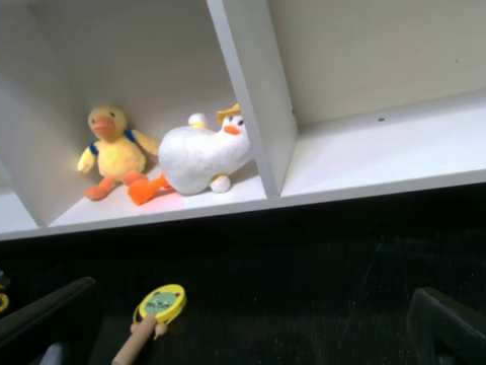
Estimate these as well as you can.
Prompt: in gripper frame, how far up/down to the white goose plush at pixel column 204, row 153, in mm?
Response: You'd move 63 mm down.

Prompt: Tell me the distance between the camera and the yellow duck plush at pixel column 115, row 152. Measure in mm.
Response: I'd say 460 mm.

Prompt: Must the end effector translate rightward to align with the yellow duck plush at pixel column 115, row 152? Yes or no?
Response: No.

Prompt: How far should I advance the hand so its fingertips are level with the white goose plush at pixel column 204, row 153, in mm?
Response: The white goose plush at pixel column 204, row 153: 251 mm.

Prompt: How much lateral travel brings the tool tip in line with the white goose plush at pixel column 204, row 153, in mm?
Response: Should be 64 mm to the left.

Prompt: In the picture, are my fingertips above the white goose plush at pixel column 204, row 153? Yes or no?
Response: No.

